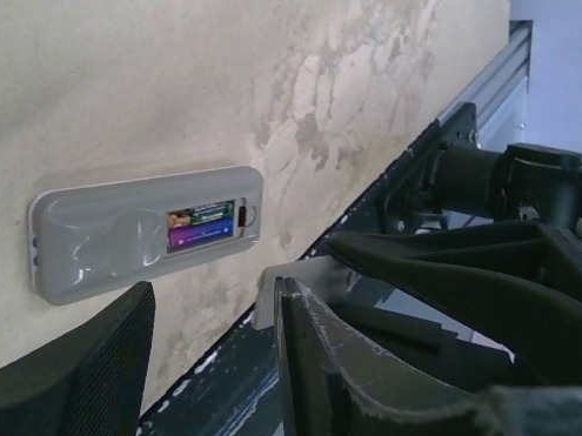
Can you tell how far the surface at 580,297 is from the camera (millimeters)? A rough figure will do. Number only. -> 142
The surface at 327,167 is how far from the camera (millimeters)? A rough figure will do. Number only. -> 374
What's the camera's distance to the surface at 504,208 (millimeters)? A rough figure will do. Number only. -> 435
Give the depth of the surface at 322,158 relative to the camera. Give it in millimeters. A rough figure will do. Number only. -> 366
